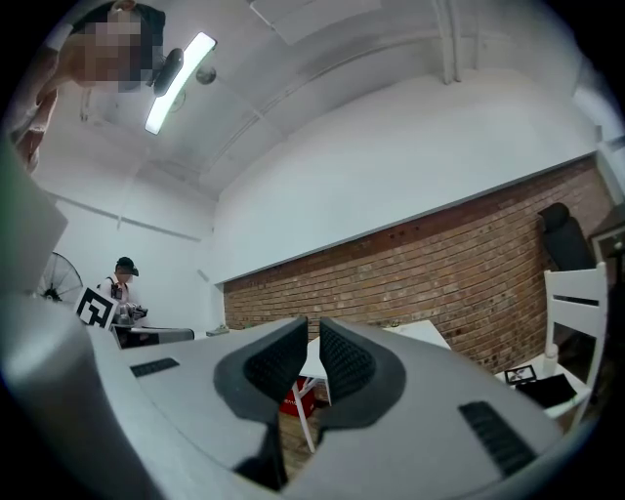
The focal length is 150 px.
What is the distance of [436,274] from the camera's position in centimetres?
79.4

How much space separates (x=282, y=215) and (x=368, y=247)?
0.864 meters

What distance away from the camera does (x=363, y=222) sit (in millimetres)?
999

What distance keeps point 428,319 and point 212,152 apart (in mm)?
3097

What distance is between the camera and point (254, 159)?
79.77 inches

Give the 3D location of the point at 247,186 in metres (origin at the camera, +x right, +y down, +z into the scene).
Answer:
(-0.951, -0.887, 1.972)

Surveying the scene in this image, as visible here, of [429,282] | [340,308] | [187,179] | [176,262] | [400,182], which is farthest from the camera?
[187,179]

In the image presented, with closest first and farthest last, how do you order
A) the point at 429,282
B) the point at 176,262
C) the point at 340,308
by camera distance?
1. the point at 429,282
2. the point at 340,308
3. the point at 176,262

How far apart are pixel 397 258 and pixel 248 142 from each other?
2.309 m

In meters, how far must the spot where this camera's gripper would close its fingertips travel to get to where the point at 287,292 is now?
1.349

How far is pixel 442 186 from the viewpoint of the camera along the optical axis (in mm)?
748

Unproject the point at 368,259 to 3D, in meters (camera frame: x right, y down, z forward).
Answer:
(0.419, 0.095, 1.058)

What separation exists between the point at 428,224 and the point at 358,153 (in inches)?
31.95

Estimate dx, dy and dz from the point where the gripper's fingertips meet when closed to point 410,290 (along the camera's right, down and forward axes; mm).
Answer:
(663, 242, 753)

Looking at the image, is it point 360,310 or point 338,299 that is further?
point 338,299

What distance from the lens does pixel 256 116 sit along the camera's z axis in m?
1.438

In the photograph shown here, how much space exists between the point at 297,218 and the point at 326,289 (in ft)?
2.222

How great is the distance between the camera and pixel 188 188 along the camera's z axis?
2.062 metres

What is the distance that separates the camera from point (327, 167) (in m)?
1.275

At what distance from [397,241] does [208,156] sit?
270.1 cm

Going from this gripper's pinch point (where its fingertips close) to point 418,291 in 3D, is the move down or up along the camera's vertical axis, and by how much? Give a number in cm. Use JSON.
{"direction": "down", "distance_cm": 24.5}

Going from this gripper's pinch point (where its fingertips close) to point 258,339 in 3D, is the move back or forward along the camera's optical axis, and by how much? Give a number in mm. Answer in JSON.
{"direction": "back", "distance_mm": 37}

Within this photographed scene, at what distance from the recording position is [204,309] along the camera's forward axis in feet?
5.714

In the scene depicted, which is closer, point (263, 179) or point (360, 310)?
point (360, 310)

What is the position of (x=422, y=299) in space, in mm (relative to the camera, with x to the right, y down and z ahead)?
(720, 347, 806)

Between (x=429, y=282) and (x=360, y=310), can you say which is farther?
(x=360, y=310)

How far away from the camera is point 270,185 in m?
1.662
